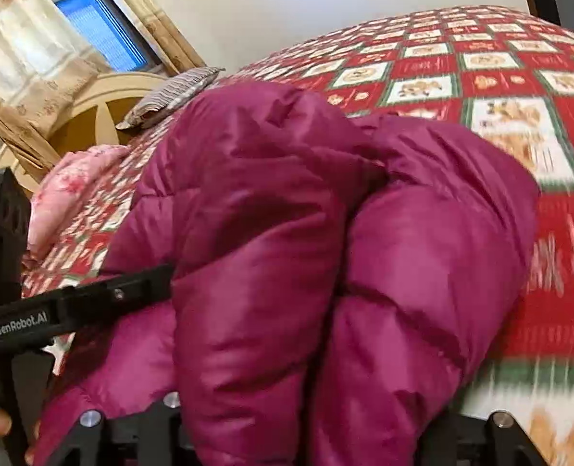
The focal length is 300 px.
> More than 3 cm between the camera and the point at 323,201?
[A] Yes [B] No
A
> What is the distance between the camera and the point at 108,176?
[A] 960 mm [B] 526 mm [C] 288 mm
A
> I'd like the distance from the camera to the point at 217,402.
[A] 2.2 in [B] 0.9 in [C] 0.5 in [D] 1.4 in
A
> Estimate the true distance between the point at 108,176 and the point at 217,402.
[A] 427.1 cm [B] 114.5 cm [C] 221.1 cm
B
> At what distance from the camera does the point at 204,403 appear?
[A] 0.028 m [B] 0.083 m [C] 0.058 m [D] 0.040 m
C
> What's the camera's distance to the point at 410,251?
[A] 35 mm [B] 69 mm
B
